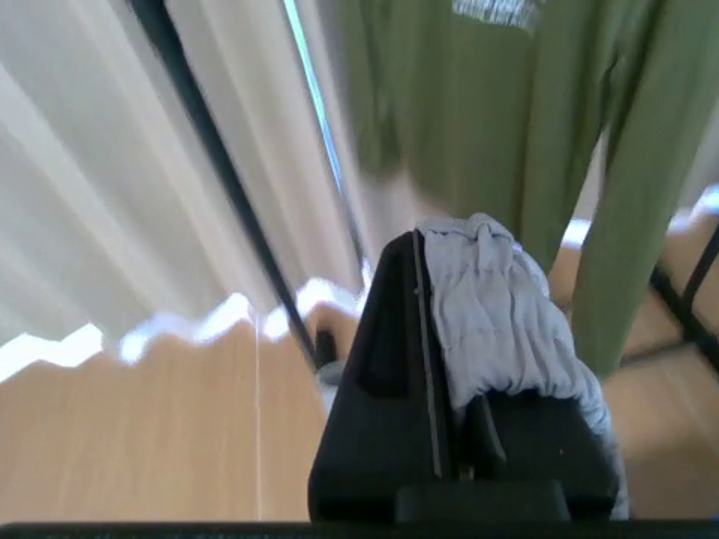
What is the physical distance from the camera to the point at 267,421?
1.025 meters

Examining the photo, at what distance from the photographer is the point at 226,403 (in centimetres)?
106.4

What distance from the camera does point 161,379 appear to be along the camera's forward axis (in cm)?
112.5

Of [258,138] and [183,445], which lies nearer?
[258,138]

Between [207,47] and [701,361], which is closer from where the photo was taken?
[207,47]

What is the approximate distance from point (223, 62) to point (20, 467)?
95.5 centimetres

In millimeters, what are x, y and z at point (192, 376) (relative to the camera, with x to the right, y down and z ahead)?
(-372, 239, 1116)

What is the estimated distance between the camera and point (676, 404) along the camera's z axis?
86.7 cm

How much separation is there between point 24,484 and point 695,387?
4.433 feet

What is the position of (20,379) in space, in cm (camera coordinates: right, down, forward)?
(-78.9, 25.7, 118.3)

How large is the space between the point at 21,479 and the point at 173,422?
0.316 m

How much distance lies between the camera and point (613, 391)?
90.8 cm

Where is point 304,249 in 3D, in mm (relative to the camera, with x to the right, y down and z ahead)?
(-102, -40, 926)

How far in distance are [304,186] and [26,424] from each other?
2.797 ft

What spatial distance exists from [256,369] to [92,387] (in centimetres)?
37.8

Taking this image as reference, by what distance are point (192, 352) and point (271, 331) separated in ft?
0.629

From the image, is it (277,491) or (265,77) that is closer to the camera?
(265,77)

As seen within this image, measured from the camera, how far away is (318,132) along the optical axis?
2.397 feet

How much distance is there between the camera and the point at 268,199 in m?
0.835

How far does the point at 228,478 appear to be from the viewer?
3.221 feet

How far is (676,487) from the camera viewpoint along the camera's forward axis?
786 millimetres
